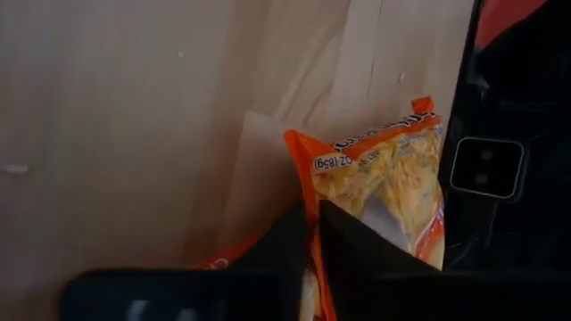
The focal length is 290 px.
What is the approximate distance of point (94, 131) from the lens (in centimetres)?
7.8

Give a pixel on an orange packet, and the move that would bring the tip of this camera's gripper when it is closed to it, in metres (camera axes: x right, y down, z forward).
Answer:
[393,178], offset (0.033, -0.013, 0.008)

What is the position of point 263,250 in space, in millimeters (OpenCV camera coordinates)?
(-6, 20, 66)

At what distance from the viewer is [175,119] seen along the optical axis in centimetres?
9.3

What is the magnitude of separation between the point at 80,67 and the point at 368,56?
13.0cm

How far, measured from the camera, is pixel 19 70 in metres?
0.07

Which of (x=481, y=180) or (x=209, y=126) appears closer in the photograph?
(x=209, y=126)

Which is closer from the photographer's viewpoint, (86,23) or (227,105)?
(86,23)

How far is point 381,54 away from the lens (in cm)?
16.3

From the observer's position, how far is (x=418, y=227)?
0.12 metres

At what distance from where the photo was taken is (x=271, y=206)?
12.5cm

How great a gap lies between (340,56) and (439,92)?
4.81 inches

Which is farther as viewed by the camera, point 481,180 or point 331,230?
point 481,180

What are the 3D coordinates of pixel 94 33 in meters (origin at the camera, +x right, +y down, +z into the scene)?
(-0.051, -0.034, 0.075)

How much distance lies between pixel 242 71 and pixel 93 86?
48 mm

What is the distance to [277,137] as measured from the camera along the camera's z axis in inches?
4.78

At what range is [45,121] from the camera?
7.1cm

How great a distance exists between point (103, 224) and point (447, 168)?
9.88 inches
